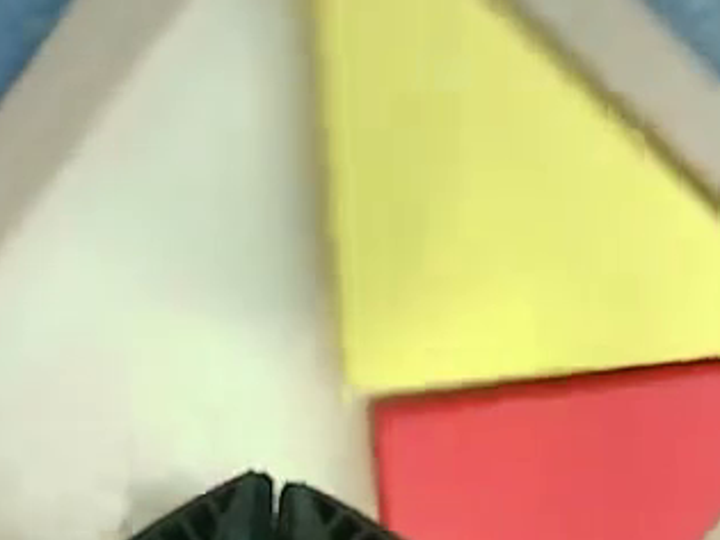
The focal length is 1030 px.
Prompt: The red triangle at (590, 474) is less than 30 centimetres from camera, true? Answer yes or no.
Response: Yes

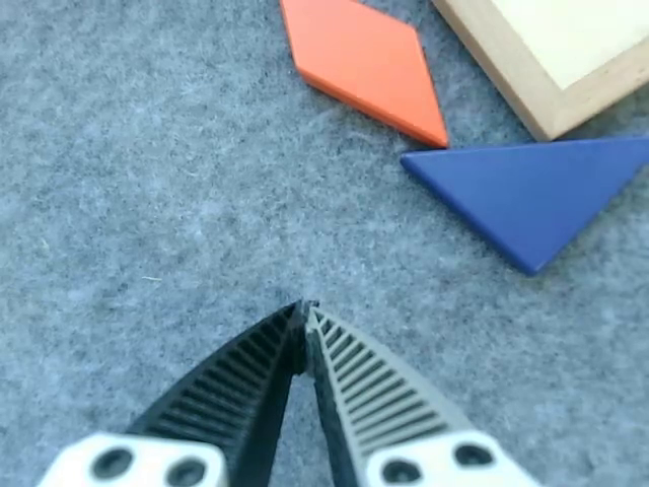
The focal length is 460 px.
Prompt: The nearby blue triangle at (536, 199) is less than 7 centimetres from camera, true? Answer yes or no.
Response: No

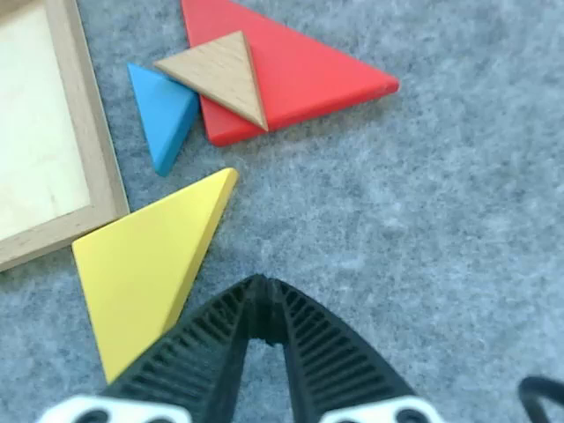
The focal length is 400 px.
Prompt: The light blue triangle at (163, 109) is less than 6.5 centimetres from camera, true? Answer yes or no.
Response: No

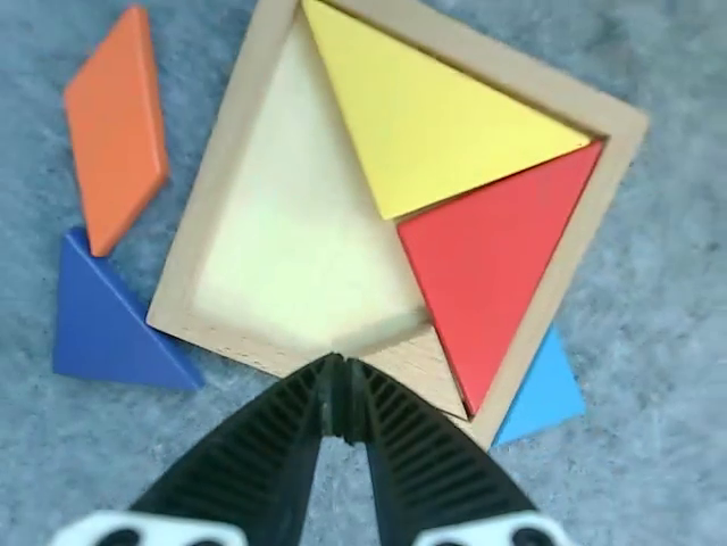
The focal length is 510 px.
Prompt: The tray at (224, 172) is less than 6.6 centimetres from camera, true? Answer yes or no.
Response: No

